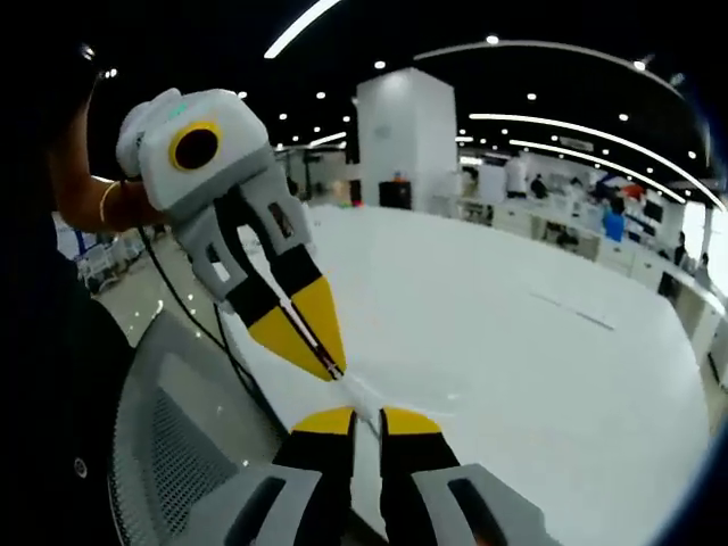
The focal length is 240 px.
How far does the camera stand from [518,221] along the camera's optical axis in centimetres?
174.1

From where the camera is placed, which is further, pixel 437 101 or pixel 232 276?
pixel 437 101

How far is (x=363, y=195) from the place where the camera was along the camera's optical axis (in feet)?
8.179

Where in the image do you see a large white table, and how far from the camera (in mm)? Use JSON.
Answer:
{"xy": [522, 341], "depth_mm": 351}

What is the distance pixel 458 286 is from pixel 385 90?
230.4cm

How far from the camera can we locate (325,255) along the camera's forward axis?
73.7 cm

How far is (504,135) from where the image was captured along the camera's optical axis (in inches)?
130.67

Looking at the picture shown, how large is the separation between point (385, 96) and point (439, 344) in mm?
2455

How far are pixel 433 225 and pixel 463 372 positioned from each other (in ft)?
2.970

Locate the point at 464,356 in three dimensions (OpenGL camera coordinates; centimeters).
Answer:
(15.3, -10.4, -33.7)

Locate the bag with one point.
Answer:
(356,394)

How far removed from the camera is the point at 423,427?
8.2 centimetres

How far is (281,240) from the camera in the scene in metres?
0.123

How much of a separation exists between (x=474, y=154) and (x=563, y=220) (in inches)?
124.85

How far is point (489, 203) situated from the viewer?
1845mm

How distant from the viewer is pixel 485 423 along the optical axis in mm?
229

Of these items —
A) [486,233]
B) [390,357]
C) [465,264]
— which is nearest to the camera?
[390,357]

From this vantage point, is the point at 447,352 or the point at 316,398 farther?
the point at 447,352

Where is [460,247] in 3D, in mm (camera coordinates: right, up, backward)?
(340, 148, -806)
